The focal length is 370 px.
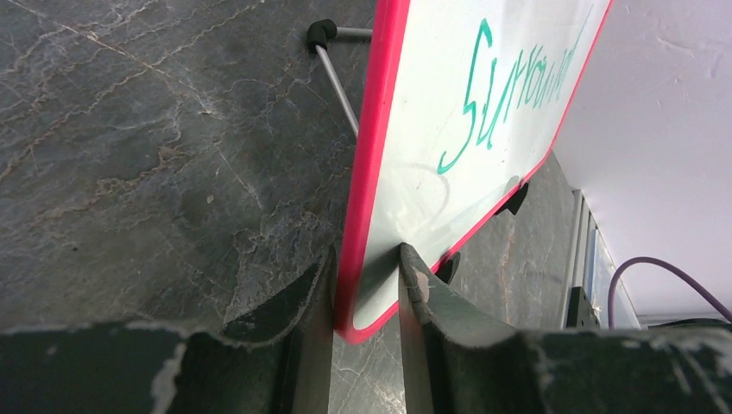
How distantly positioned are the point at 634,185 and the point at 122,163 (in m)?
0.637

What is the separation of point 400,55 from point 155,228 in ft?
0.334

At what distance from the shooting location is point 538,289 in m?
0.367

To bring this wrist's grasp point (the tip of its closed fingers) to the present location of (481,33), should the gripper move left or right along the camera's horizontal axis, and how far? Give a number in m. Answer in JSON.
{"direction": "right", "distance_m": 0.042}

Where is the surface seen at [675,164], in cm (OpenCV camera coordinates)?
(41.9, -6.1, 51.0)

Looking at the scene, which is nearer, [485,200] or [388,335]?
[388,335]

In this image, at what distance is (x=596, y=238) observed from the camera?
585mm

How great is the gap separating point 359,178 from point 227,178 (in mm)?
76

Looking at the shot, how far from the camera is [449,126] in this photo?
14.1 cm

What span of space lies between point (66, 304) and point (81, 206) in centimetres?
3.0

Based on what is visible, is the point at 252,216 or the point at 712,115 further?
the point at 712,115

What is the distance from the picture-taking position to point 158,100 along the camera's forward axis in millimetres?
142

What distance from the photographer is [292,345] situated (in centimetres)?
7.0

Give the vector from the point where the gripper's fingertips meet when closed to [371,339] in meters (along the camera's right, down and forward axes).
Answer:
(0.002, 0.049, 0.042)

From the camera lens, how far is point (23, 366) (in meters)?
0.032

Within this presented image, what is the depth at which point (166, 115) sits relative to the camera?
14.3 cm

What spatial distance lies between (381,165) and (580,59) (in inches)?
10.08

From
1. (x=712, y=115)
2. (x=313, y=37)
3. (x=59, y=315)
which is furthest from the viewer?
(x=712, y=115)

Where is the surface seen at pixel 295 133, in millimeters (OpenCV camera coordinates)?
(-39, -38, 189)

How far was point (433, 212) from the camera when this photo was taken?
6.43 inches

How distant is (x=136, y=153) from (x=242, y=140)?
4.4 cm

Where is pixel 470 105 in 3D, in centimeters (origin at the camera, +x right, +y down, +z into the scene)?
(4.1, -4.2, 15.4)

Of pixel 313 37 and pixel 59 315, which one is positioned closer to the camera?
pixel 59 315

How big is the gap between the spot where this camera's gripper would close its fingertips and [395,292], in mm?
22

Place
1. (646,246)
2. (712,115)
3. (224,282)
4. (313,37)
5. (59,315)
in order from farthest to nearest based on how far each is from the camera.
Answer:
1. (646,246)
2. (712,115)
3. (313,37)
4. (224,282)
5. (59,315)

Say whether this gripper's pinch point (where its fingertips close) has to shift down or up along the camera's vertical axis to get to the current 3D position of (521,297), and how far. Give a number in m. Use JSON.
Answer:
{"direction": "down", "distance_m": 0.062}

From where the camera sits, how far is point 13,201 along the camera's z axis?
0.105 meters
